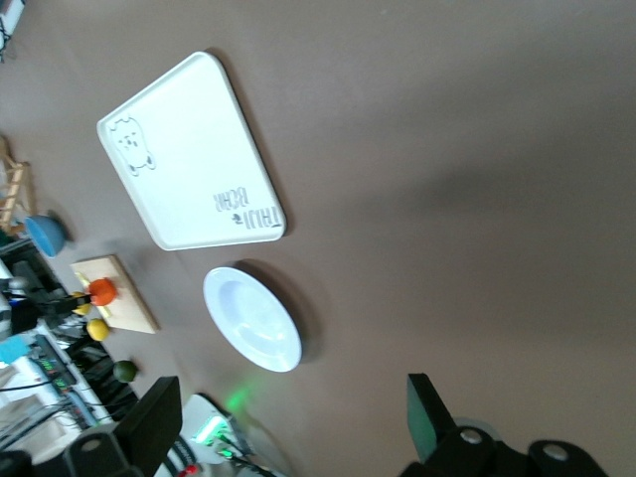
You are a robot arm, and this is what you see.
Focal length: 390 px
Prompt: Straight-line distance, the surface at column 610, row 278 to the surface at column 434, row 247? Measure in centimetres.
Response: 15.8 cm

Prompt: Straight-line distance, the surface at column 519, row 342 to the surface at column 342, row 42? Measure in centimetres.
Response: 36.4 cm

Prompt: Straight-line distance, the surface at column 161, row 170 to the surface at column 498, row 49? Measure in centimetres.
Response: 54.9 cm

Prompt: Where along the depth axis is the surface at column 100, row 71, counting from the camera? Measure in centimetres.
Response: 63.4 cm

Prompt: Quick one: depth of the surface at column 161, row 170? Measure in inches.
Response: 26.0 in

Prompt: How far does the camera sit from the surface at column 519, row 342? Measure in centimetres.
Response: 41.5 cm

